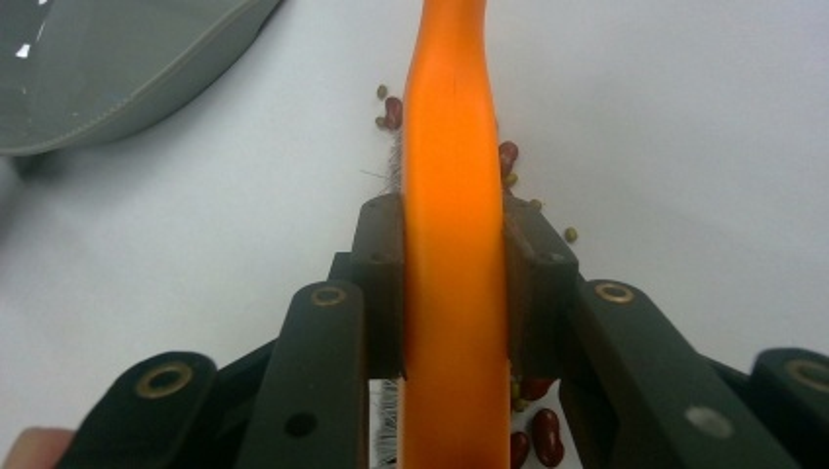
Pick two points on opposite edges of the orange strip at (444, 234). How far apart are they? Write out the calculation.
Real span ≈ 1.9 cm
Opposite edges: (407, 234), (501, 234)
Apparent span = 501 - 407 = 94 px
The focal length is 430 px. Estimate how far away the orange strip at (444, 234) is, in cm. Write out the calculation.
Distance = focal length · real span / apparent span = 430 · 1.9 / 94 = 8.7 cm
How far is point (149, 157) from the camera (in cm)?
20.7
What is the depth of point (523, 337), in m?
0.08
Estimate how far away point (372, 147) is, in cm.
17.5
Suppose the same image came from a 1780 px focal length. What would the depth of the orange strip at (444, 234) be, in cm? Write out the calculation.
Distance = focal length · real span / apparent span = 1780 · 1.9 / 94 = 36.0 cm
